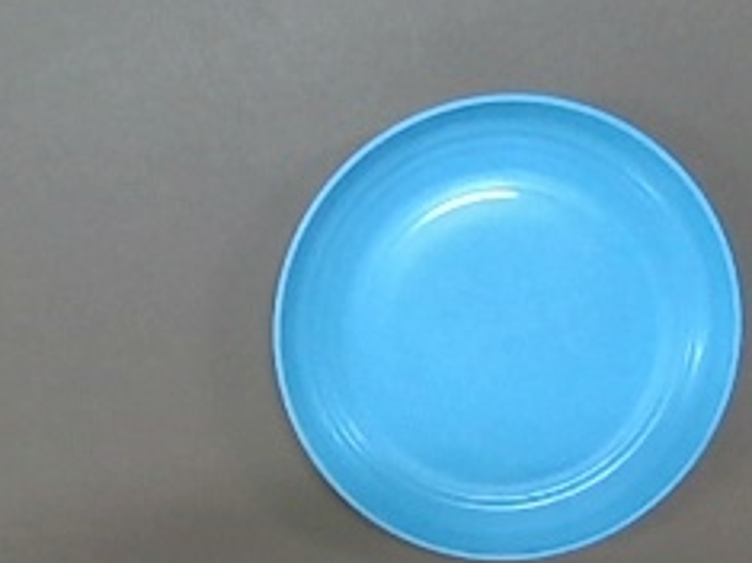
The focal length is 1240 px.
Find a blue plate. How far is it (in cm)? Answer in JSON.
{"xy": [507, 324], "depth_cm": 54.0}
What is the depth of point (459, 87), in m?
0.529
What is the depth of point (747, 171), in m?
0.537
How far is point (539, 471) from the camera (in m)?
0.549
